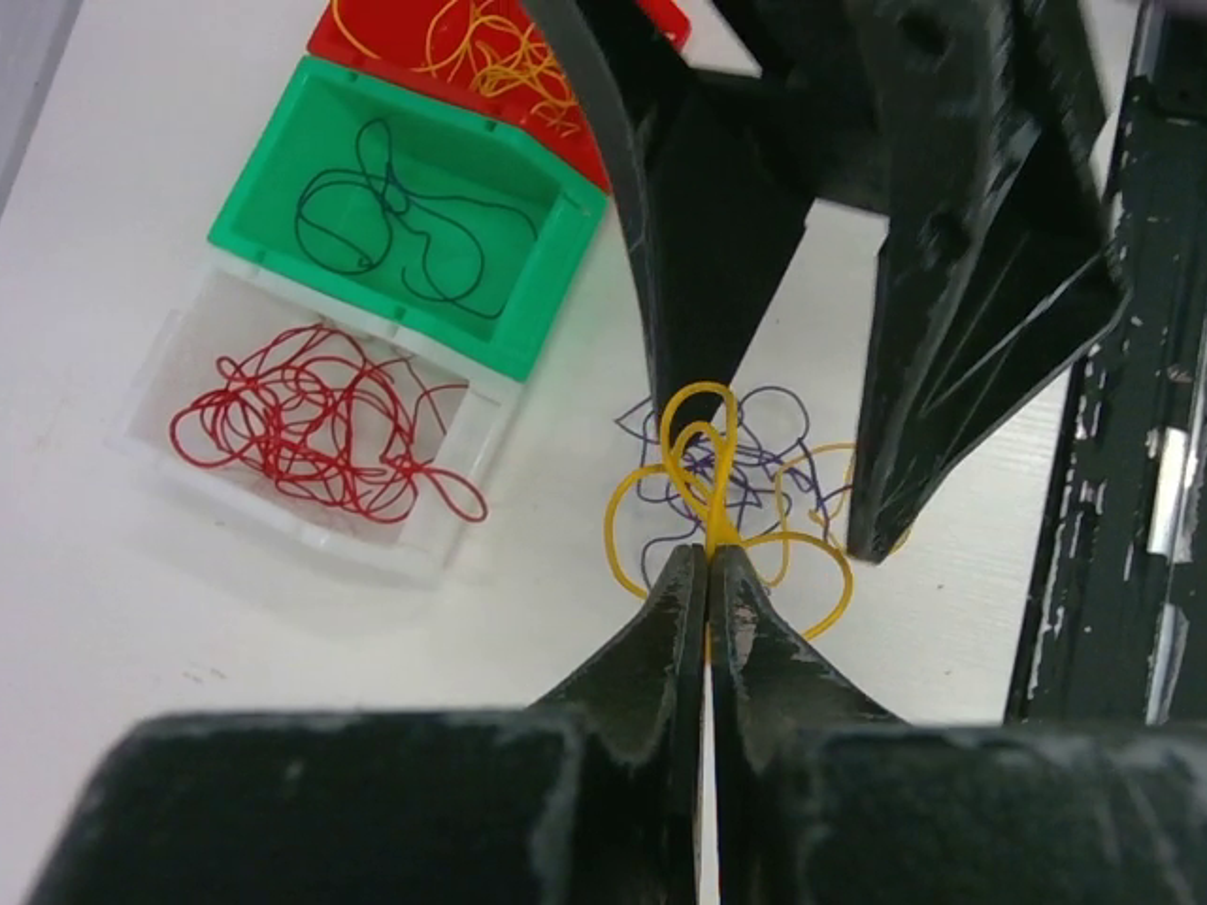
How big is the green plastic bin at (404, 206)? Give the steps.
Physical span: about 18.3 cm
Edge pixels: (261, 141), (571, 279)
Apparent span = sqrt((571 - 261)^2 + (279 - 141)^2) = 339 px
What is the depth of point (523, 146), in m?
0.433
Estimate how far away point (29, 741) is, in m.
0.486
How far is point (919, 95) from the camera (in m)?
0.117
